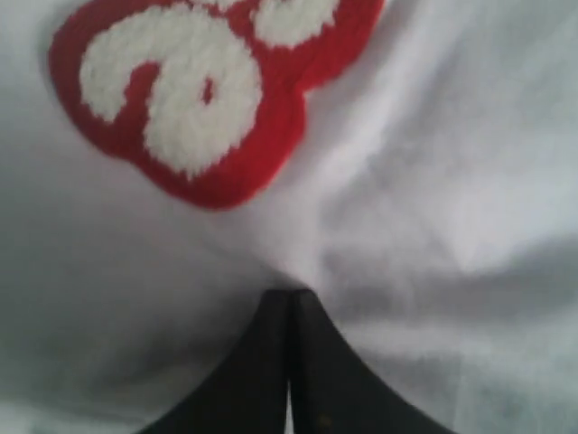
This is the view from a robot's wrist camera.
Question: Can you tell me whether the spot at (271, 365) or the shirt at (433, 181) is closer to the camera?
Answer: the spot at (271, 365)

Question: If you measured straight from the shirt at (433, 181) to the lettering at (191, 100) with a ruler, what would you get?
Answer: 2.6 inches

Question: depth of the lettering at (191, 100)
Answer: 4.4 inches

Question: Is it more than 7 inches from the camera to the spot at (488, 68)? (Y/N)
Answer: N

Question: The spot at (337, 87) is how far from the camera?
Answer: 4.5 inches

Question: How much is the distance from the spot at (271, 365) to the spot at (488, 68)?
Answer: 3.6 inches

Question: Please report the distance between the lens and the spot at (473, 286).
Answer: 4.8 inches

